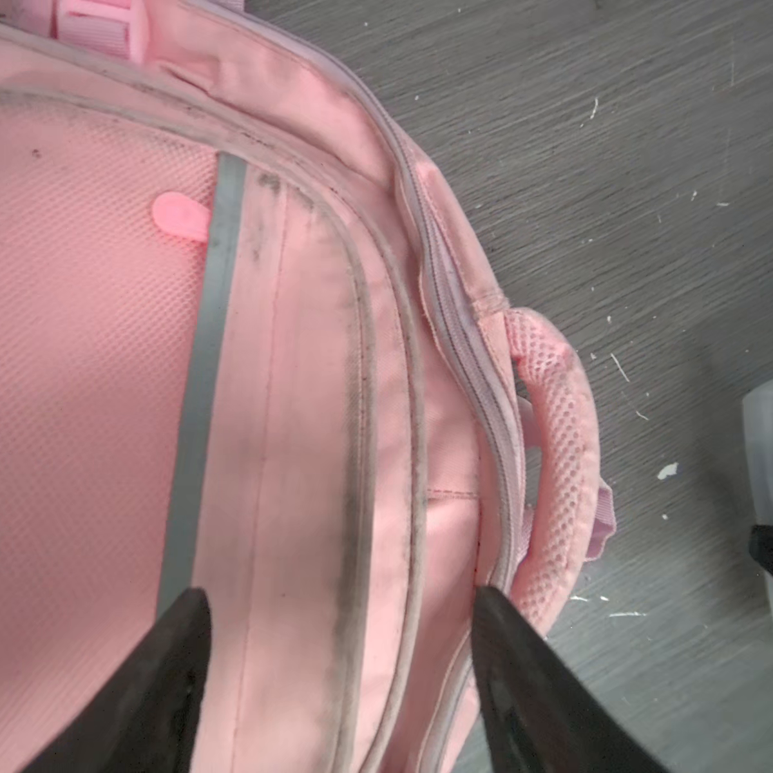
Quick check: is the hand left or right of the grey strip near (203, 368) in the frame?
right
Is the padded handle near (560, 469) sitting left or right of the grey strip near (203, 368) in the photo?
right
